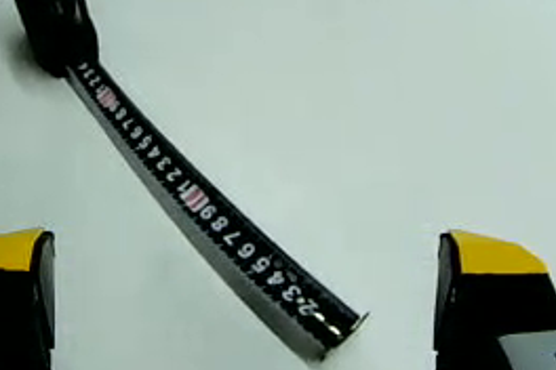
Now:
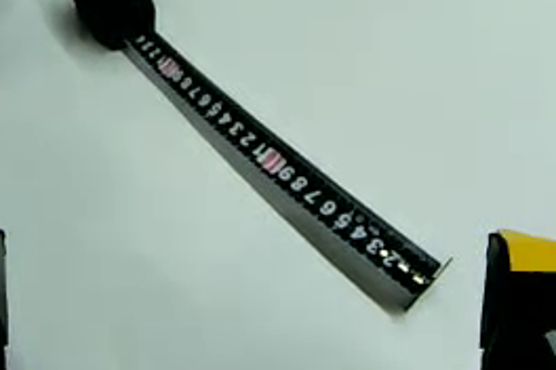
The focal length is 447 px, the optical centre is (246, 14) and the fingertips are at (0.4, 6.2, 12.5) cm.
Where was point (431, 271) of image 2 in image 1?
[349, 323]
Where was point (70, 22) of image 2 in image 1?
[20, 46]
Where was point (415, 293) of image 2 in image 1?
[329, 346]
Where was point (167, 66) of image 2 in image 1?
[105, 95]
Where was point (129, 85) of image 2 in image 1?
[69, 114]
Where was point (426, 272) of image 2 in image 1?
[343, 323]
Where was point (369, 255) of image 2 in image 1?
[284, 303]
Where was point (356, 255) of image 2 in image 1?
[271, 303]
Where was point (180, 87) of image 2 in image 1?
[114, 117]
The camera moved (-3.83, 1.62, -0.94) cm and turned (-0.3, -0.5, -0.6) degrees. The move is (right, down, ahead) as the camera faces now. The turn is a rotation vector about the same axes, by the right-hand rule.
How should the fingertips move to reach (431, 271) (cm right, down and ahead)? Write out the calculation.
Same point in image 1: (349, 323)
Lens distortion: too large to triangulate
Estimated depth ≈ 16.1 cm
Right of the camera ≈ 8.1 cm
Down from the camera ≈ 11.3 cm
From the fingertips = (right, down, depth) - fingertips = (8.1, 11.3, 16.1) - (0.4, 6.2, 12.5) = (7.7, 5.1, 3.6) cm
If I closed now, would that point be between the fingertips? no
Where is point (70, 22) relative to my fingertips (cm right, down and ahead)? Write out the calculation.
Same point in image 1: (20, 46)
Lens distortion: too large to triangulate
Estimated depth ≈ 34.1 cm
Right of the camera ≈ -14.2 cm
Down from the camera ≈ 0.6 cm
From the fingertips = (right, down, depth) - fingertips = (-14.2, 0.6, 34.1) - (0.4, 6.2, 12.5) = (-14.6, -5.6, 21.6) cm
If I closed now, would that point be between the fingertips? no
